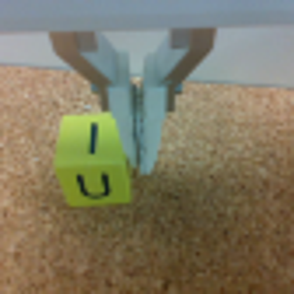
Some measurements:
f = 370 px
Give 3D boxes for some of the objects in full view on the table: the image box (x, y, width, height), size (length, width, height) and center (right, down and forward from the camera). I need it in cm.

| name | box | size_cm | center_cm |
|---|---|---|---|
| yellow letter cube | [52, 112, 78, 94] | [3.4, 3.3, 3.8] | [-2.6, 0.8, 19.3] |

